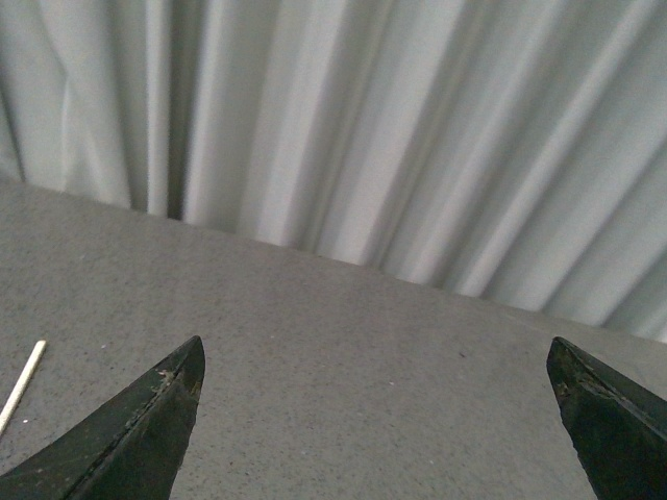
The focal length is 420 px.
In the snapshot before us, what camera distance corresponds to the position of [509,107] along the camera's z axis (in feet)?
1.784

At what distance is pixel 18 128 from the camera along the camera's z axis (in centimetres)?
57.4

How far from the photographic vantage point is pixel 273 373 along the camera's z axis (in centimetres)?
45.0

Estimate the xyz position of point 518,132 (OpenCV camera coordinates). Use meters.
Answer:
(0.268, -0.177, 0.599)

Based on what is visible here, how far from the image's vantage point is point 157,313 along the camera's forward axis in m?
0.472

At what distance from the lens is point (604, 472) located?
0.081m

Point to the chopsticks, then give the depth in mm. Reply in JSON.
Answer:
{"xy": [23, 386], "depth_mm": 357}

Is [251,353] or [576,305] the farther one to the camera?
[576,305]

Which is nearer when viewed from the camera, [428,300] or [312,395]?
[312,395]

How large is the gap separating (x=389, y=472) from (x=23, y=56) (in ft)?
2.169

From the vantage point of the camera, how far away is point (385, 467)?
395 millimetres

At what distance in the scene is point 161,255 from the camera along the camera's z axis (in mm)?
557

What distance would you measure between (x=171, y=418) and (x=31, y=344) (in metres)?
0.408

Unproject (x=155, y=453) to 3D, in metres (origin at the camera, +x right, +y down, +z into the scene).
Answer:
(-0.033, 0.037, 0.077)

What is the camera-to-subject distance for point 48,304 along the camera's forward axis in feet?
1.438

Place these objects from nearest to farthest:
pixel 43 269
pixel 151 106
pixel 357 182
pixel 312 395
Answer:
pixel 312 395 < pixel 43 269 < pixel 151 106 < pixel 357 182

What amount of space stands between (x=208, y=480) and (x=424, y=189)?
0.499 metres
